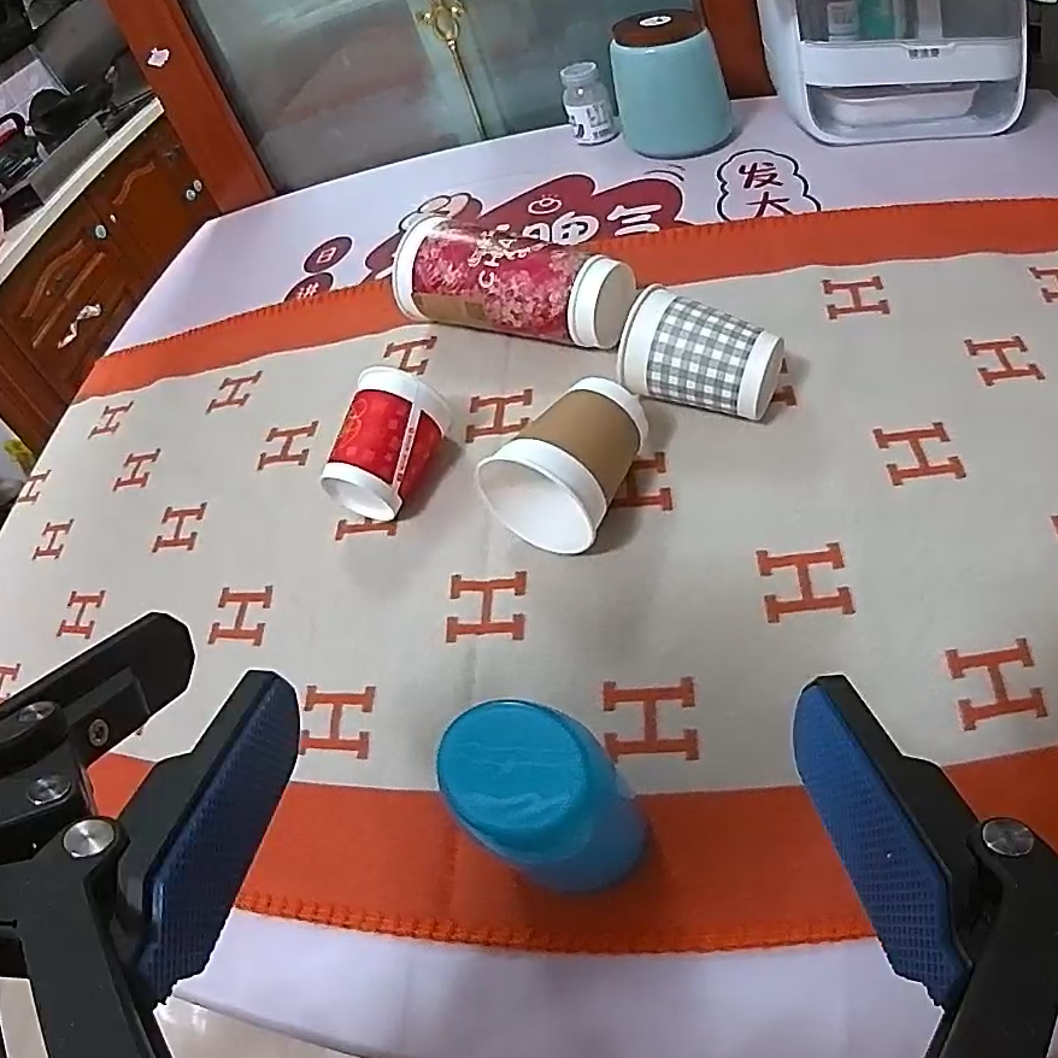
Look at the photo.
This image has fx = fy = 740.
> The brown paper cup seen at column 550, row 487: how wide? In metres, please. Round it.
Best guess: 0.06 m.
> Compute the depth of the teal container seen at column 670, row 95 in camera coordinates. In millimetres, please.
The teal container seen at column 670, row 95 sits about 642 mm away.
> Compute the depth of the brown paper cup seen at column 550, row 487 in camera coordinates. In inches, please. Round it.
16 in, roughly.
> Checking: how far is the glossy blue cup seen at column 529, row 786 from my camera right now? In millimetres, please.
249 mm.
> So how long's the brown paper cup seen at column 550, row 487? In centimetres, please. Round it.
Roughly 10 cm at its longest.
